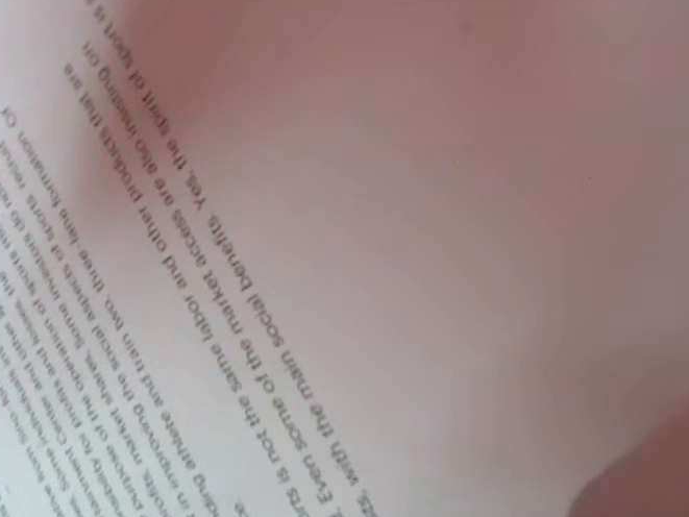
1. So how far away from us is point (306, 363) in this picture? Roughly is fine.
12 cm.
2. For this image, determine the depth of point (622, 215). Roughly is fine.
9 cm.
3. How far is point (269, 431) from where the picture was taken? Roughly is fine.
13 cm.
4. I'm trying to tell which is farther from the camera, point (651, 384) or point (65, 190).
Point (65, 190).
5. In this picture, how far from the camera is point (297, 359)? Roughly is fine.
12 cm.
